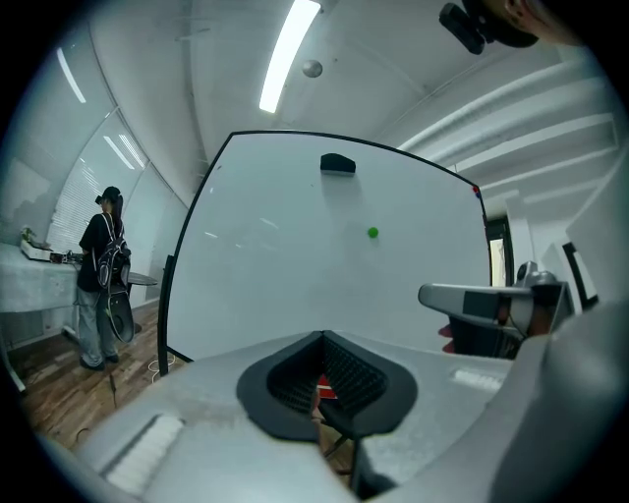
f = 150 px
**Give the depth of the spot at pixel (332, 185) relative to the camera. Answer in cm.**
44.8

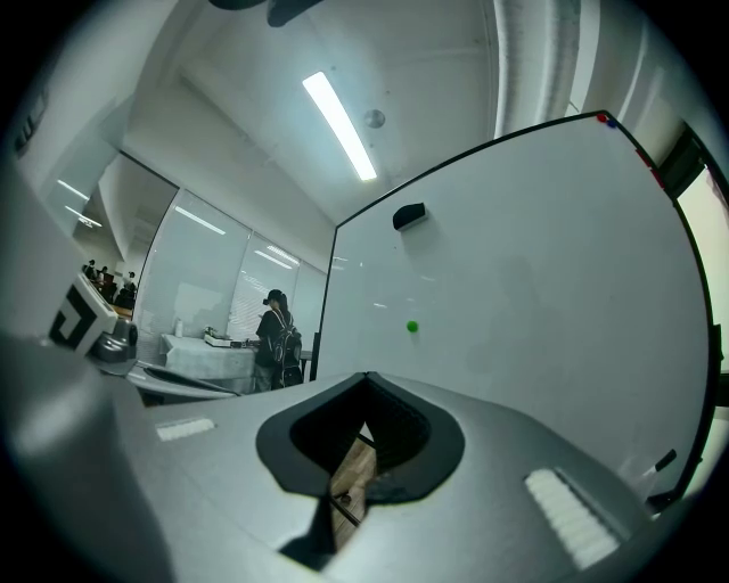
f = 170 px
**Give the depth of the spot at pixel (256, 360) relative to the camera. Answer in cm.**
158.9

